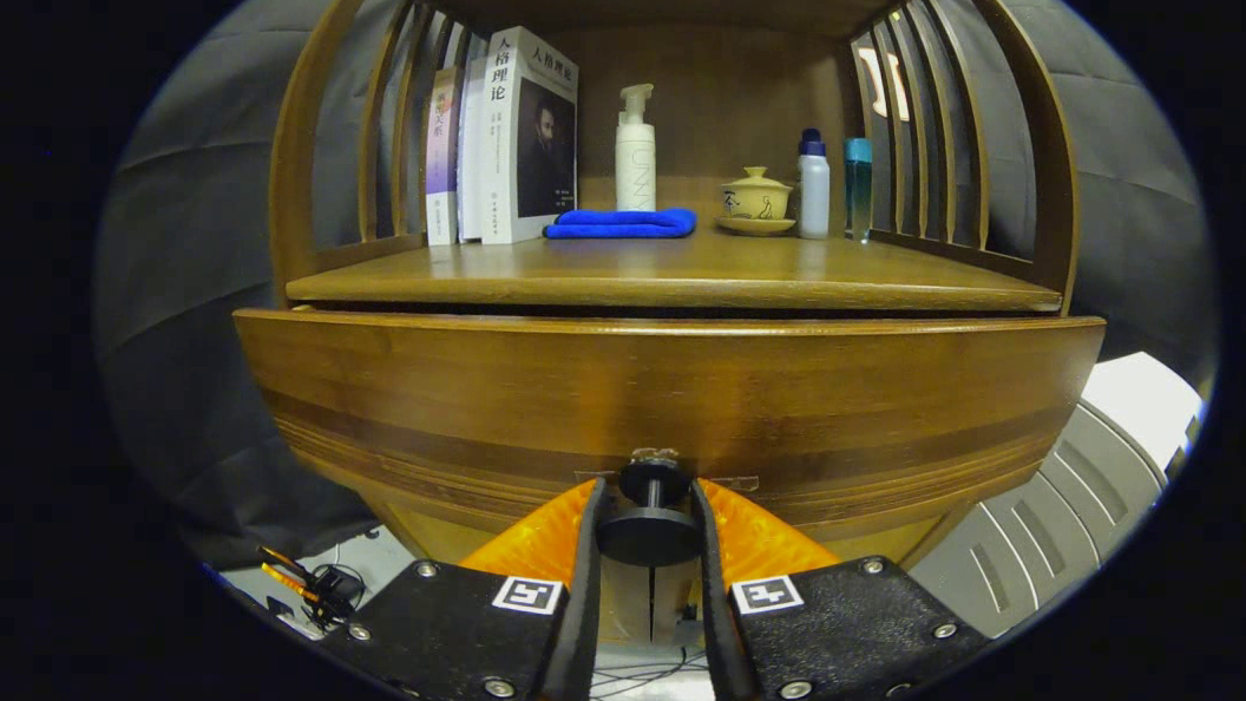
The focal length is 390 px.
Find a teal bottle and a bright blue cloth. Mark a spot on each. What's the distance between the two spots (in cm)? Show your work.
Teal bottle: pixel (858, 185), depth ≈ 37.7 cm
Bright blue cloth: pixel (622, 223), depth ≈ 35.4 cm
Difference in the image plane ≈ 27.9 cm
Depth difference = 37.7 - 35.4 = 2.3 cm
Distance = √(difference in the image plane² + depth difference²) = √(27.9² + 2.3²) = 28.0 cm
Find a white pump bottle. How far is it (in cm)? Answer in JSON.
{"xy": [635, 155], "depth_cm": 36.8}
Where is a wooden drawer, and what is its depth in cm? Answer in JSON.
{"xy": [661, 400], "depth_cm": 14.9}
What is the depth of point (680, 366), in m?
0.144
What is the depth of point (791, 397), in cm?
14.5
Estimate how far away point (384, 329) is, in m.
0.151
